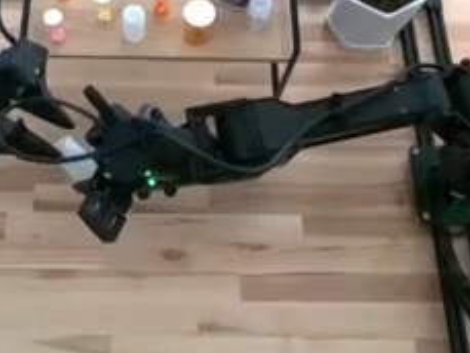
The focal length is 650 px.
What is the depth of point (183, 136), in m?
0.647
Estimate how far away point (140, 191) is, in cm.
75.8
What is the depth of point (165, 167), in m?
0.644
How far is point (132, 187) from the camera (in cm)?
75.1
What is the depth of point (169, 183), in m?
0.718
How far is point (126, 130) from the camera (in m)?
0.654
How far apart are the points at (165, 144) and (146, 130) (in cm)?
2.3
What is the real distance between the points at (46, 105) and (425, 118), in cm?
43.6
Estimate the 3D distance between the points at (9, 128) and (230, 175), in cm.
26.0
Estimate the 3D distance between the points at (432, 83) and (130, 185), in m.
0.339
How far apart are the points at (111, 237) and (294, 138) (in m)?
0.228
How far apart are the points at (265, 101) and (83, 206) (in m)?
0.227
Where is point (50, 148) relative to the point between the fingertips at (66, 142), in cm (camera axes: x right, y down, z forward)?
-1.6, 0.5, -3.2
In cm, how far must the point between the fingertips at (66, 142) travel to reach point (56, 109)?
4.3
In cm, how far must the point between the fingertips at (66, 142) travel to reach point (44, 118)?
4.7
